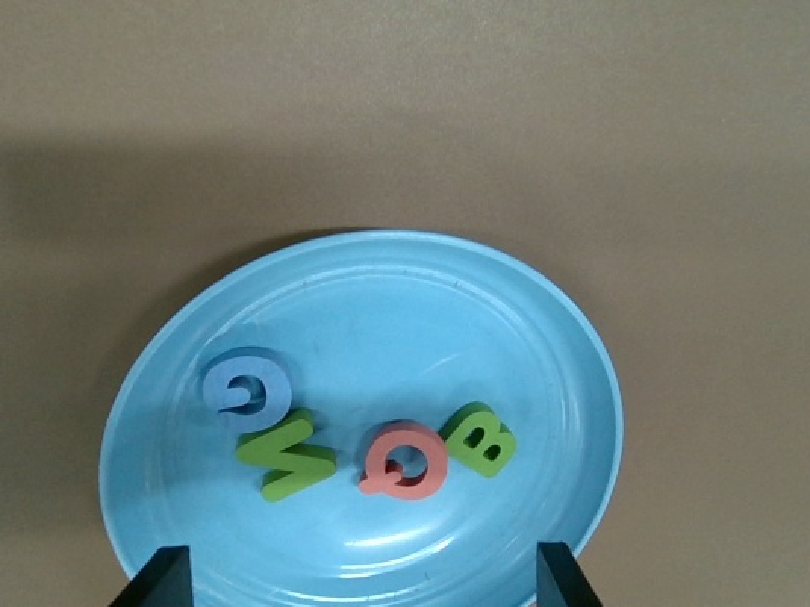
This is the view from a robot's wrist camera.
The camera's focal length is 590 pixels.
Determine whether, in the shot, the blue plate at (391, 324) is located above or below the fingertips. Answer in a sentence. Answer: The blue plate at (391, 324) appears above the fingertips in the shot.
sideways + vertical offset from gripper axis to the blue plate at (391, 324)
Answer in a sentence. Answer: It's 0.7 cm right and 6.0 cm up in the gripper's frame.
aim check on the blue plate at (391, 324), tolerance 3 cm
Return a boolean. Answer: false
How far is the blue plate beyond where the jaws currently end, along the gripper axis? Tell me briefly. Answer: Roughly 6.3 cm.
